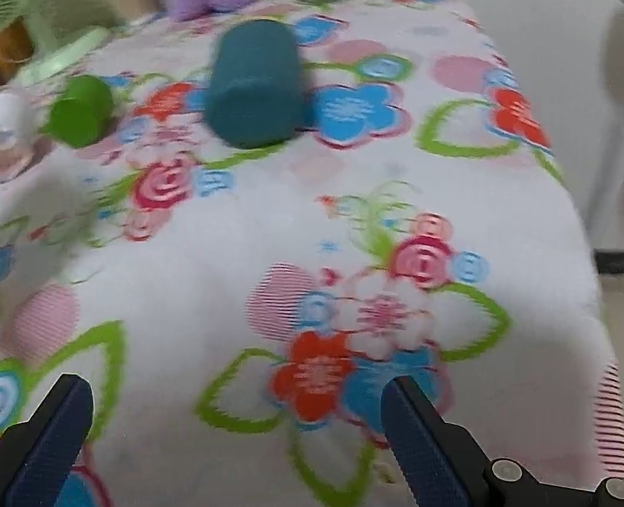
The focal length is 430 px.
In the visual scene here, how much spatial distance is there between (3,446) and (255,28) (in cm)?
28.2

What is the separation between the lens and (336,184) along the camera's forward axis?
225mm

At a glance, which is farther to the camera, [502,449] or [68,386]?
[502,449]

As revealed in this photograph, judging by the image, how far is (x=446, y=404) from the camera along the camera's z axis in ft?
0.461

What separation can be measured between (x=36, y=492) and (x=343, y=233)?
0.164 m

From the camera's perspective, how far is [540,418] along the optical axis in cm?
12.9

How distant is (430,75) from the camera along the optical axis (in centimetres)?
28.8

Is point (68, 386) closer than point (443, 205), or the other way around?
point (68, 386)

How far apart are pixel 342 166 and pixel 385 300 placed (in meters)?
0.090

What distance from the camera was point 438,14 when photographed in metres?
0.372

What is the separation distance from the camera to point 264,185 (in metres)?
0.234

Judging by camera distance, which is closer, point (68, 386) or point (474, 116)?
point (68, 386)

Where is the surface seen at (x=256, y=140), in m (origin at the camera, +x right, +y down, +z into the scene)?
(-0.032, -0.068, 0.253)

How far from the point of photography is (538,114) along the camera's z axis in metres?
0.645

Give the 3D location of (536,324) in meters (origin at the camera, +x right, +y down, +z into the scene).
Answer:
(0.090, 0.027, 0.154)

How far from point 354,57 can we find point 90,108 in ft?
0.700

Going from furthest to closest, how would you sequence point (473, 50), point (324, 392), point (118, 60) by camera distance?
point (118, 60), point (473, 50), point (324, 392)

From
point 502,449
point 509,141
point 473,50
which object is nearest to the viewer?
point 502,449

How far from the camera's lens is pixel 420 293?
173 millimetres

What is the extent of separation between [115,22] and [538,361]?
746 millimetres

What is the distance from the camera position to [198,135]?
0.285m

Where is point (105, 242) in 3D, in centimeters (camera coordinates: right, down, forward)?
(-11.8, -0.7, 22.8)

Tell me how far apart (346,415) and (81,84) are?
1.043 feet
